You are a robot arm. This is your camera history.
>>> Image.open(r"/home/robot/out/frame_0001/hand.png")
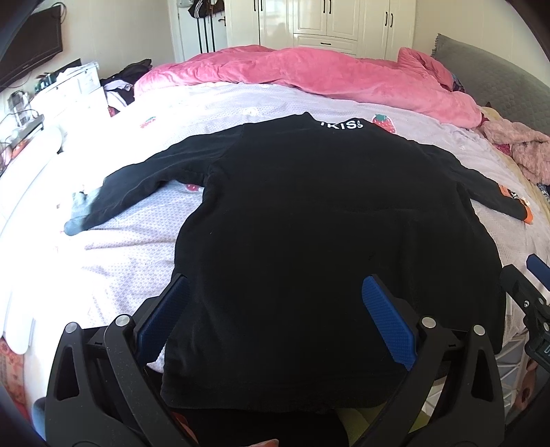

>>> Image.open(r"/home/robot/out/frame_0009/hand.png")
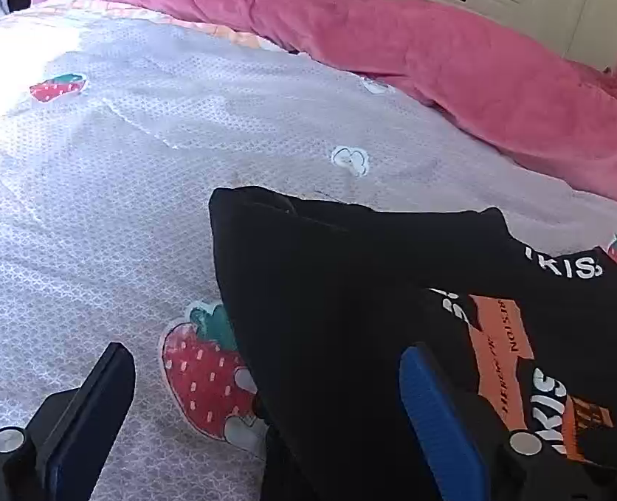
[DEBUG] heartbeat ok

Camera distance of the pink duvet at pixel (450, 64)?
about 540 mm

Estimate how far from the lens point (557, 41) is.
about 2277 mm

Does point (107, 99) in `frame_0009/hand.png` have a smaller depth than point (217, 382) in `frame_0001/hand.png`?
no

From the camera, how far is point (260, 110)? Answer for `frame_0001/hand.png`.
about 428 mm

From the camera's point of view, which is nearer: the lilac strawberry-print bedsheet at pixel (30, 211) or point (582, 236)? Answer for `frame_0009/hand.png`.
the lilac strawberry-print bedsheet at pixel (30, 211)

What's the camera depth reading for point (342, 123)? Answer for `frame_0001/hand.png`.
about 384 mm

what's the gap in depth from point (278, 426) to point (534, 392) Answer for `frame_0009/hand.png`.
about 63 mm

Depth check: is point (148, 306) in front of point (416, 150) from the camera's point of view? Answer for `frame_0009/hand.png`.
yes

